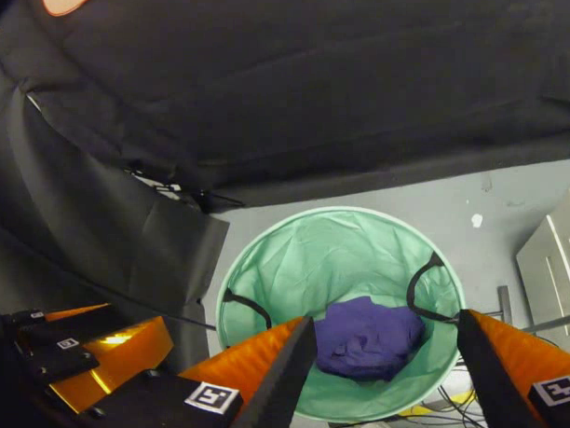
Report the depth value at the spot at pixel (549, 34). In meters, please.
It's roughly 0.419 m from the lens.

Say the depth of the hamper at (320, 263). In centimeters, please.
About 73.3 cm from the camera.

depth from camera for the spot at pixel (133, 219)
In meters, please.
0.998 m or so.

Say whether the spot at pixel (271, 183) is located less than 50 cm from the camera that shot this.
No.

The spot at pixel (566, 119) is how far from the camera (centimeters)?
That's 67.4 cm.

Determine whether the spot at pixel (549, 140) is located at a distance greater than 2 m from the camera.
No.

